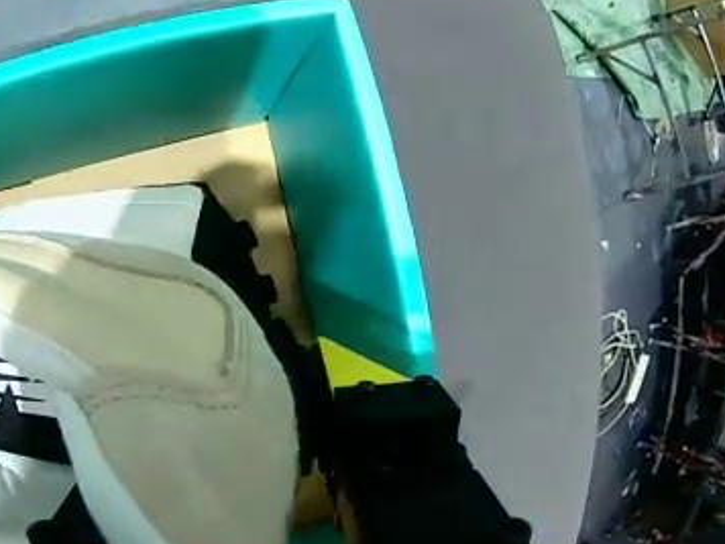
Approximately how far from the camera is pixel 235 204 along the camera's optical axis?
0.775ft

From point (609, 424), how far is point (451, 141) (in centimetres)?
199.5

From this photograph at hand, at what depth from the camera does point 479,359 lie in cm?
32.3

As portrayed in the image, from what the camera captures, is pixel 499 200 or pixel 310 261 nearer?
pixel 310 261

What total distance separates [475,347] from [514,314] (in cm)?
4.2

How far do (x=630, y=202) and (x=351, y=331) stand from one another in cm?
180.5

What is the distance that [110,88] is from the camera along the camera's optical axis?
113 mm

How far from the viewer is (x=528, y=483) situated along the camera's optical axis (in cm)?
37.7

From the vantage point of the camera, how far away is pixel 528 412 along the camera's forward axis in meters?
0.355

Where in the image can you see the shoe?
(127,327)

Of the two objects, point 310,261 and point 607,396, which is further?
point 607,396

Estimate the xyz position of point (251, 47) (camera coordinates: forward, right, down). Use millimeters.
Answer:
(120, -34, -71)

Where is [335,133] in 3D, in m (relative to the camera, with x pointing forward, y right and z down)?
(0.143, -0.009, -0.047)

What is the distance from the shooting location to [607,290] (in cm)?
154.6

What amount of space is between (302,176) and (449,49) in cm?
16.9

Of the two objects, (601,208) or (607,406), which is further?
(607,406)

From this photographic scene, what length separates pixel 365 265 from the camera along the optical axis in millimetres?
154

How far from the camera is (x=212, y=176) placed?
229 mm
